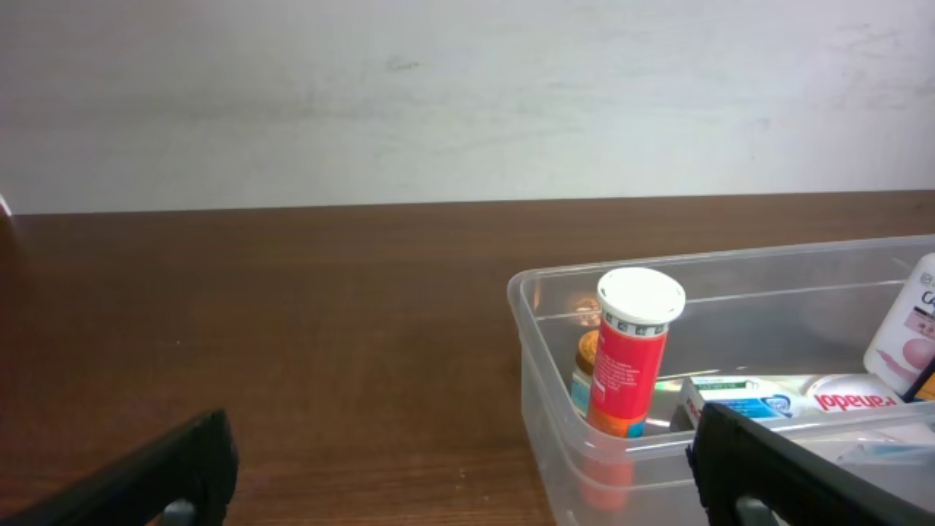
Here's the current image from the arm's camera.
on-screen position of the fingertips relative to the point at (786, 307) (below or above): Below.
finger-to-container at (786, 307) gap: 31.7 centimeters.
